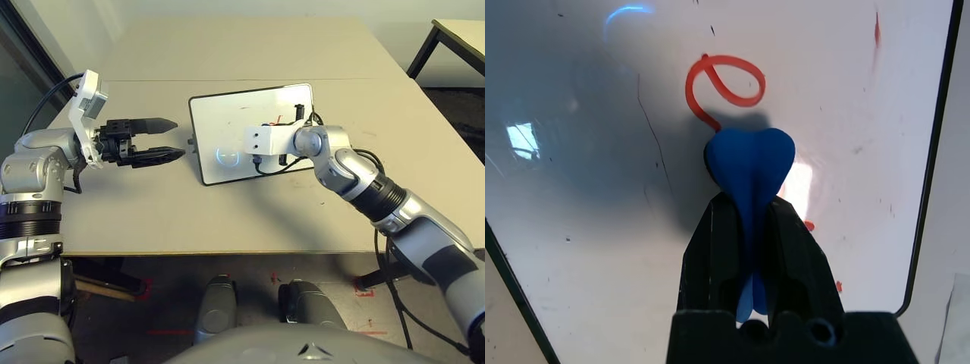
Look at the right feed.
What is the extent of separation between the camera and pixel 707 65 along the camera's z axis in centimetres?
12.0

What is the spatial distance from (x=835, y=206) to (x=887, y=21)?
0.089 meters

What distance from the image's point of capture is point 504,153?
0.115 metres

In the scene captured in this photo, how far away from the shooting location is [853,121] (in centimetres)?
14.3

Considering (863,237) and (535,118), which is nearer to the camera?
(535,118)

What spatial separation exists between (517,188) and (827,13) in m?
0.147

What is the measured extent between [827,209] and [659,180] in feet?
0.286

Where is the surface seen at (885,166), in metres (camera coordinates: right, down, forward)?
(0.085, -0.008, 0.155)

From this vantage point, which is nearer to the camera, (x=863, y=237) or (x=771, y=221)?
(x=771, y=221)

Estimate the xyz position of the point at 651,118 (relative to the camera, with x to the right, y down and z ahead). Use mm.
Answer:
(-29, -26, 123)

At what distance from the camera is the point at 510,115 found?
4.38 inches

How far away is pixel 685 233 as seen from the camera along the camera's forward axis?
14.3 centimetres

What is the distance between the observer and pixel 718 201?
109 millimetres

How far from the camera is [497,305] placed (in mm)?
128

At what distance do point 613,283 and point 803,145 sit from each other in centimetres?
11.3

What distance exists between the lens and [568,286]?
0.457 feet

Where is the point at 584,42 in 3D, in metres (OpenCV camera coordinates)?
(-0.051, -0.051, 0.109)

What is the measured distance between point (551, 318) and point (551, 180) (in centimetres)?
7.0

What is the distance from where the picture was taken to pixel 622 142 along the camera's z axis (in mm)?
123

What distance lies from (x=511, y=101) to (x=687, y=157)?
0.069m

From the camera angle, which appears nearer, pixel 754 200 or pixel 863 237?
pixel 754 200
